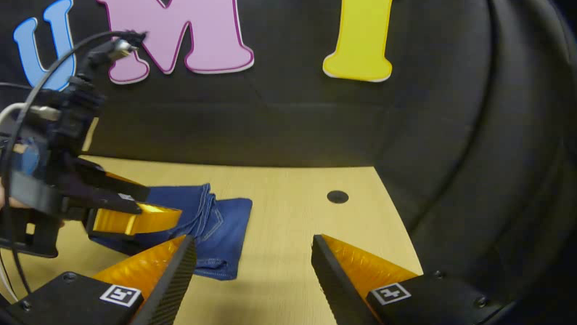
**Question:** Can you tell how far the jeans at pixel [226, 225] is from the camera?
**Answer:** 420 millimeters

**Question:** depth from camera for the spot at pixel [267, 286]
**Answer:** 345 millimeters

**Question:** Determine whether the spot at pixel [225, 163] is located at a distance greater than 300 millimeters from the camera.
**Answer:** yep

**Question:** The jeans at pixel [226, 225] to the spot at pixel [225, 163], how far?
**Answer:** 267 millimeters

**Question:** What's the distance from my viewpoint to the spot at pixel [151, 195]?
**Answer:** 477 millimeters

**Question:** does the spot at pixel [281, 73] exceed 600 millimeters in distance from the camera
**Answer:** nope

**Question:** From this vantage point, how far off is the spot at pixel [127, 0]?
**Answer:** 297 millimeters

